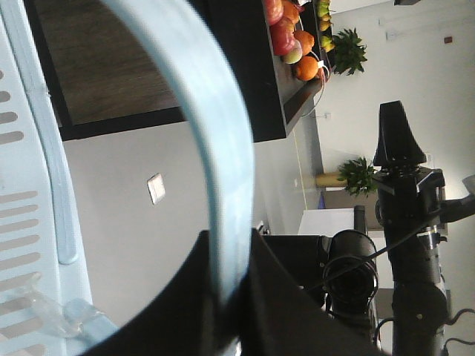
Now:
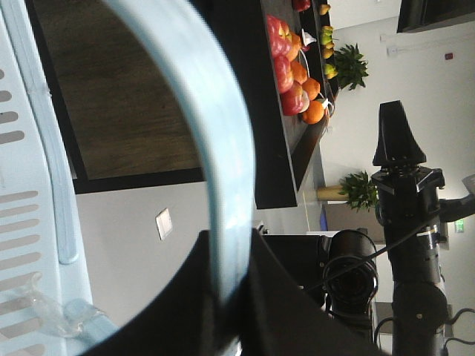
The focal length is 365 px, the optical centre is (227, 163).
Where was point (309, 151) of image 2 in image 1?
[301, 101]
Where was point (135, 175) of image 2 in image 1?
[120, 117]
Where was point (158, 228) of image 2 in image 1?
[150, 192]
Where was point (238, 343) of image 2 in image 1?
moved
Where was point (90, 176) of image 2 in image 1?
[75, 121]
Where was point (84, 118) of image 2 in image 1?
[66, 58]
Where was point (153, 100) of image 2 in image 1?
hidden
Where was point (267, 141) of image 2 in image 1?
[254, 68]
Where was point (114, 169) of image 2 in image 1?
[99, 112]
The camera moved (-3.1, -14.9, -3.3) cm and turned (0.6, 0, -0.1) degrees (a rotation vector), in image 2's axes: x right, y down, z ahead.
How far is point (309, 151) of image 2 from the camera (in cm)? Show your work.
In image 1: (301, 101)
Lens distortion: small
Without the rotation = (301, 101) rotated by (-0.6, 0, 0.1) degrees = (301, 105)
Parallax in y = 105 - 151 = -46 px
Pixels from centre = 105 - 163 = -58 px
Depth = (focal length × move down - pixels from centre × move ahead) / parallax = (365 × (-14.9) - (-58) × (-3.3)) / (-46) = (-5438.5 - 191.4) / (-46) = -5629.9 / (-46) = 122.4 cm
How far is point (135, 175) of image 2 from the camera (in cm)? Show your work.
In image 1: (120, 117)
Lens distortion: small
Without the rotation = (120, 117) rotated by (-0.6, 0, 0.1) degrees = (120, 121)
Parallax in y = 121 - 175 = -54 px
Pixels from centre = 121 - 163 = -42 px
Depth = (focal length × move down - pixels from centre × move ahead) / parallax = (365 × (-14.9) - (-42) × (-3.3)) / (-54) = (-5438.5 - 138.6) / (-54) = -5577.1 / (-54) = 103.3 cm
